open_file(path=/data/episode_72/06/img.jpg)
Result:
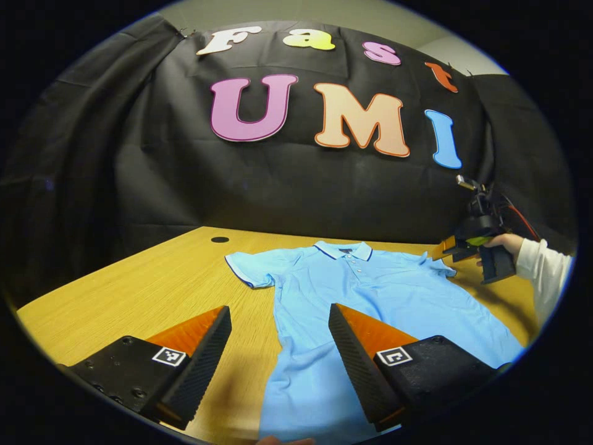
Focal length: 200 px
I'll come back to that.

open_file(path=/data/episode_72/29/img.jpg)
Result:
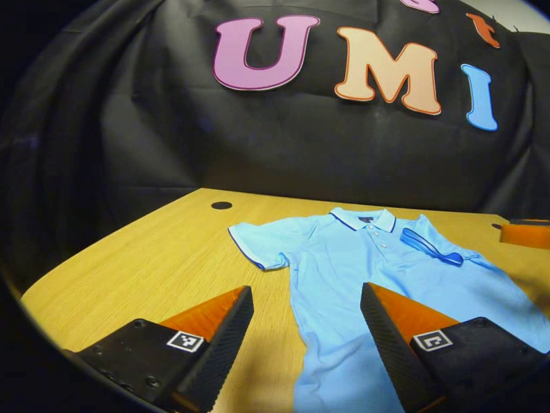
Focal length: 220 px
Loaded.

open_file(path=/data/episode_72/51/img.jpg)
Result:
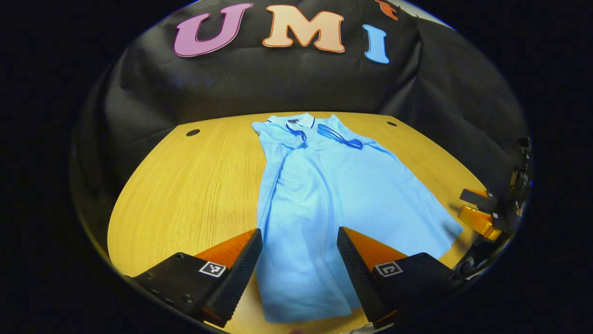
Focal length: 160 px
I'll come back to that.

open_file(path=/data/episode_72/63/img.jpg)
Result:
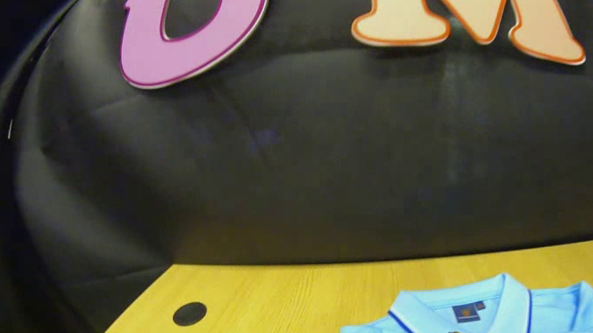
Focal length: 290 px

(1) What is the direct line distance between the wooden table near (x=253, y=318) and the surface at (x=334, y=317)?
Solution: The vector from the wooden table near (x=253, y=318) to the surface at (x=334, y=317) has a length of 10.0 centimeters.
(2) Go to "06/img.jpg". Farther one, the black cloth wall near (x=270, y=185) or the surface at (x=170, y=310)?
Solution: As for the black cloth wall near (x=270, y=185) and the surface at (x=170, y=310), the farther away is the black cloth wall near (x=270, y=185).
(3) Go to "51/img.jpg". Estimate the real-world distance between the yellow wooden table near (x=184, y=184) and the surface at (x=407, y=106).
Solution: The 3D distance between the yellow wooden table near (x=184, y=184) and the surface at (x=407, y=106) comes to 110.2 centimeters.
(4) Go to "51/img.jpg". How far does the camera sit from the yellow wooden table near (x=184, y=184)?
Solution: The camera sees the yellow wooden table near (x=184, y=184) at a depth of 24.5 centimeters.
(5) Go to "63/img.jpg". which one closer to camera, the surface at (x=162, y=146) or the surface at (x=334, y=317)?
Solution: Between the surface at (x=162, y=146) and the surface at (x=334, y=317), the one more in the foreground is the surface at (x=334, y=317).
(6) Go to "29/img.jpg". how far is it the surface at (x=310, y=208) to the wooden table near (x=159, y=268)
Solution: Between the surface at (x=310, y=208) and the wooden table near (x=159, y=268), the distance is 37.8 centimeters.
